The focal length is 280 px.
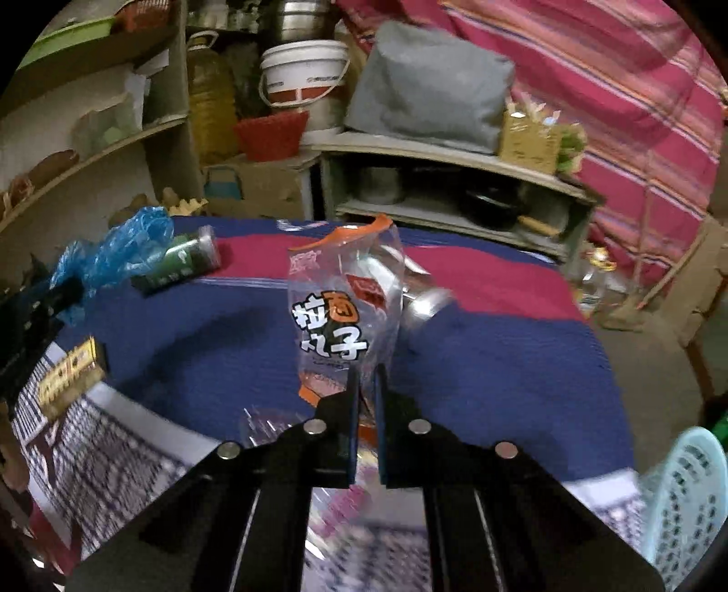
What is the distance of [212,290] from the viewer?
0.30m

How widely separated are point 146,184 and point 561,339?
1145mm

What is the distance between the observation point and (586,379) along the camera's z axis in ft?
0.64

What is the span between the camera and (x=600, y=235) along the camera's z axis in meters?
0.88

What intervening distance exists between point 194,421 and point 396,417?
0.19 metres

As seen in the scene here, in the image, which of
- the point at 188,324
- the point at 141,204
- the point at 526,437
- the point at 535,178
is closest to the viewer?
the point at 526,437

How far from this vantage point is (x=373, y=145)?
639mm

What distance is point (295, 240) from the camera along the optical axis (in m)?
0.36

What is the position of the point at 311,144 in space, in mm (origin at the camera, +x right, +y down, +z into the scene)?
(-160, -461, 736)

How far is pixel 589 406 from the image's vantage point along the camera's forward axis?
17.5 centimetres

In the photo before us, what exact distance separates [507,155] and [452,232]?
27.5 cm

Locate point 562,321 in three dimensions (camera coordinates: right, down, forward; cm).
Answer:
(21.4, 2.4, 25.0)

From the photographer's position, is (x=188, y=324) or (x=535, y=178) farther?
(x=535, y=178)

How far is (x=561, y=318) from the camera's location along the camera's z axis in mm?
252

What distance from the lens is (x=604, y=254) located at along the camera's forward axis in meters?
0.74

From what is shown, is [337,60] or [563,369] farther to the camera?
[337,60]

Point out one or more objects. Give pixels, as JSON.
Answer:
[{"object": "clear snack bag", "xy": [339, 314]}]

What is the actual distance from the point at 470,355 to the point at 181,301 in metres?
0.33
